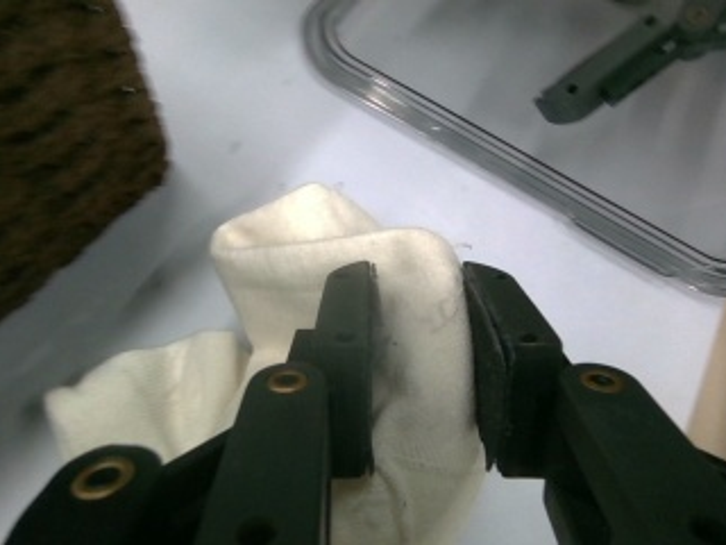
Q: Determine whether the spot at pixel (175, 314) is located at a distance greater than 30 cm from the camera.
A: no
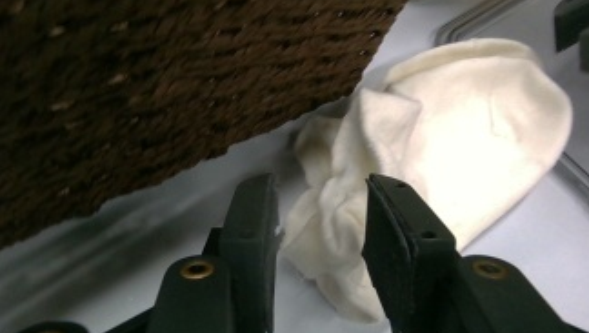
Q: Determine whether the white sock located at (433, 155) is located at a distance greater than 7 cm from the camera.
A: yes
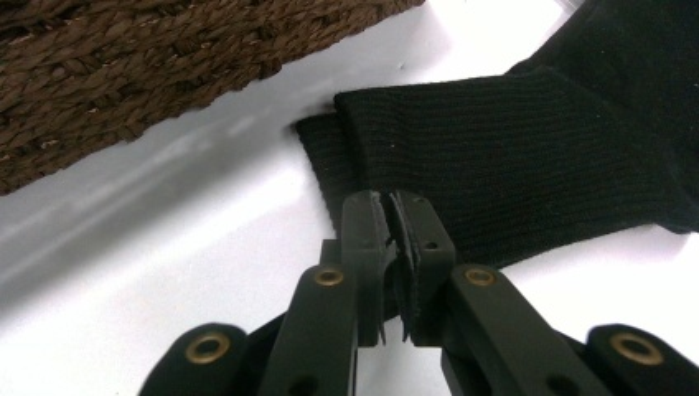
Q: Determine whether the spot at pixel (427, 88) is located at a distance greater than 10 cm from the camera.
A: yes
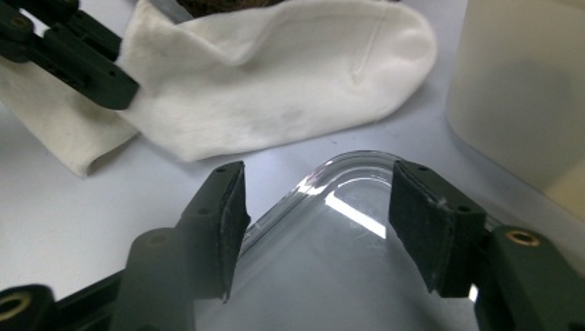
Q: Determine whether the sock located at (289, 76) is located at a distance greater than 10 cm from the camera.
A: yes
